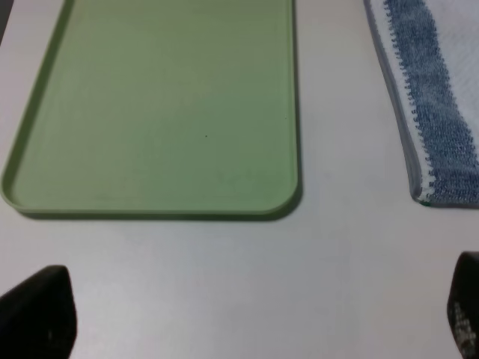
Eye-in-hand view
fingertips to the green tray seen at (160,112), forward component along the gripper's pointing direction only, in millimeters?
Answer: 329
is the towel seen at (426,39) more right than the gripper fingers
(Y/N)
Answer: Y
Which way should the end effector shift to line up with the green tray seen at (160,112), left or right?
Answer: left
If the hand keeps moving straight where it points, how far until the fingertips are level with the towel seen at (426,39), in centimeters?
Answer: 39.5
